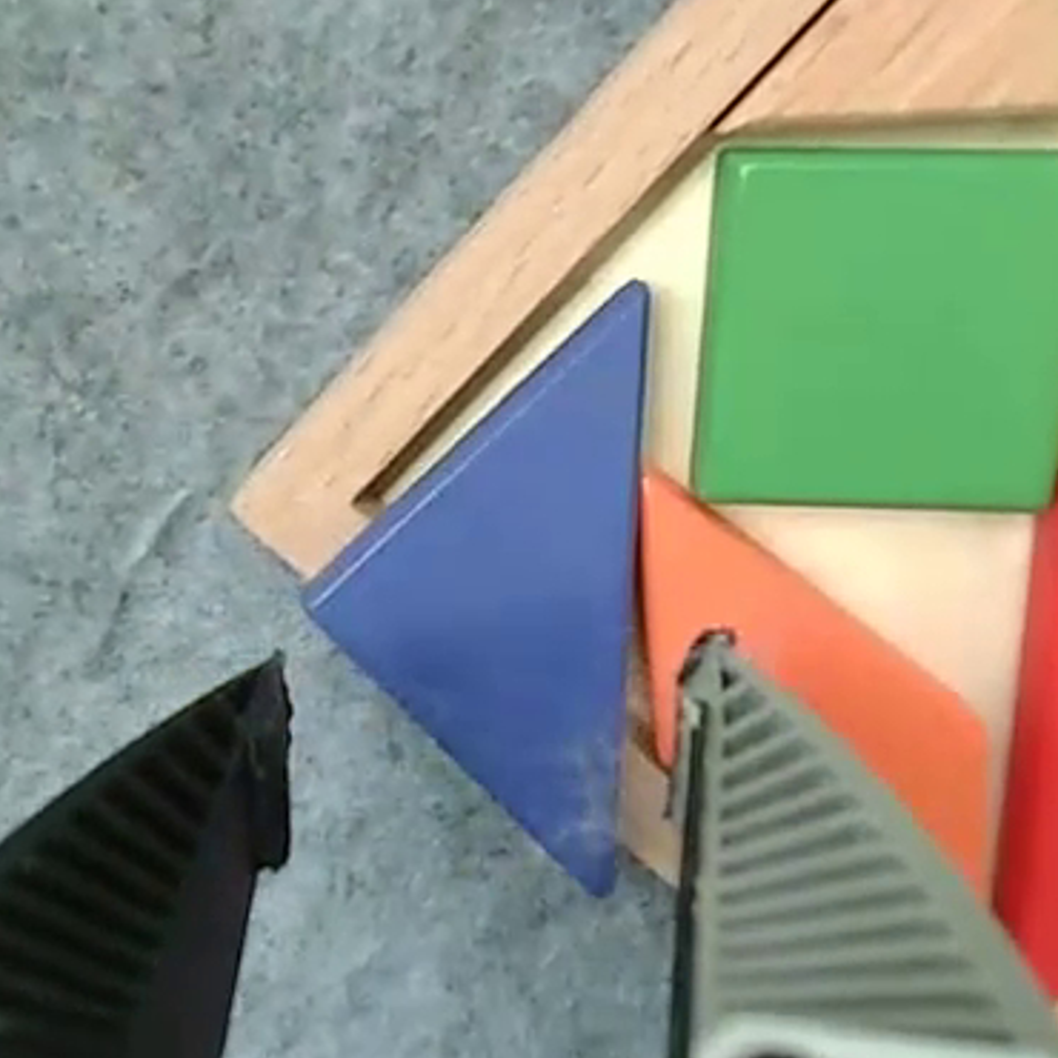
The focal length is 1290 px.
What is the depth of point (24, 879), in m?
0.097
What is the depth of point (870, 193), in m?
0.123
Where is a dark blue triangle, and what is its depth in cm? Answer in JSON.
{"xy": [481, 601], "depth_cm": 14.0}
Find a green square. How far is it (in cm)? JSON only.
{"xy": [899, 295], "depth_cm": 12.6}
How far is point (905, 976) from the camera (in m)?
0.083
